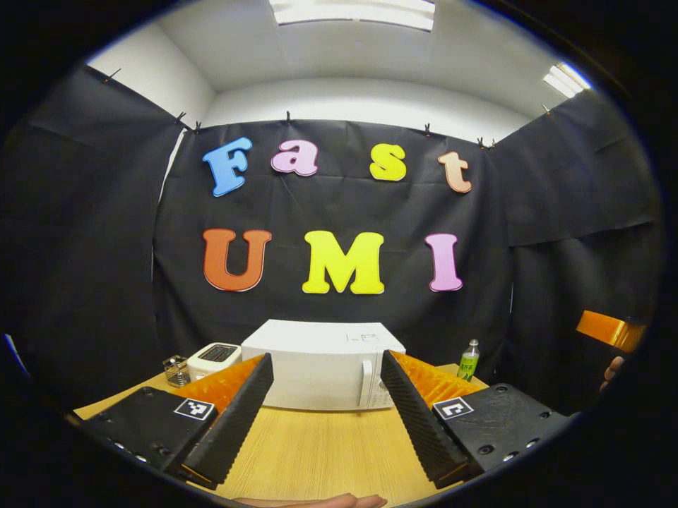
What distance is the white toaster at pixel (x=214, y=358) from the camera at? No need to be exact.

51 cm

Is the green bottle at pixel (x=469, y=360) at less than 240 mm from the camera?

no

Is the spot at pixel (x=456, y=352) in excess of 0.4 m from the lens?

yes

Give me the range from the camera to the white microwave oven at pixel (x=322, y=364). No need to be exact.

49 cm

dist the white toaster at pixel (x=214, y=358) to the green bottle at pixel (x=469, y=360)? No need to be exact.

81 cm

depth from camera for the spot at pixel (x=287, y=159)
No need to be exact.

102 cm

